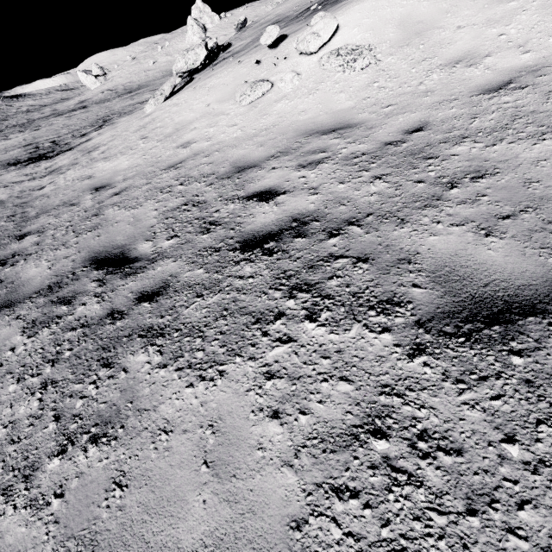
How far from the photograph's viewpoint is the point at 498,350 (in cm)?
170

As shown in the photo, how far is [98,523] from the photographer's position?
1637mm

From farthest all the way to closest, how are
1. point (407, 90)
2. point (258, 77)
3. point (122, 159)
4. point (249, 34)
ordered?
point (249, 34) → point (122, 159) → point (258, 77) → point (407, 90)

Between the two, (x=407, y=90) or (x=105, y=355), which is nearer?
(x=105, y=355)

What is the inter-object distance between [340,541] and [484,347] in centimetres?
136

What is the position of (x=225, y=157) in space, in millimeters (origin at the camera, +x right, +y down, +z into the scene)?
(-983, -2310, 5375)

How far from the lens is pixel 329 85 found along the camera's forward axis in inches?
218

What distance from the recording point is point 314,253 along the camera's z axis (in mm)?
2768

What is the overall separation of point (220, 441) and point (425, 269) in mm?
1985

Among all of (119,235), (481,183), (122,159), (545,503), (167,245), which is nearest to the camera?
(545,503)

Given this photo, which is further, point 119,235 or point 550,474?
point 119,235

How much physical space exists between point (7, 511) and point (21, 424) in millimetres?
680

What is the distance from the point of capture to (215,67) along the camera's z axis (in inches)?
416

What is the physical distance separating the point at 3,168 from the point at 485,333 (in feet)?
68.5

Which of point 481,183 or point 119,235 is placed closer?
point 481,183

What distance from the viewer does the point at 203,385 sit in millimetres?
2064

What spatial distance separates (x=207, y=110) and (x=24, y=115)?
50695mm

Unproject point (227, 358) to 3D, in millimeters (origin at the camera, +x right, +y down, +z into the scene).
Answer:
(-383, 648, 2170)

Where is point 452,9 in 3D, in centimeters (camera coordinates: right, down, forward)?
(323, -487, 505)

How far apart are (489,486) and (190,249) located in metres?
3.36

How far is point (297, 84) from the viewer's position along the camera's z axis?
6.06 meters

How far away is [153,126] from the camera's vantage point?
851cm

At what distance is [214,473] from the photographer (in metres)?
1.66
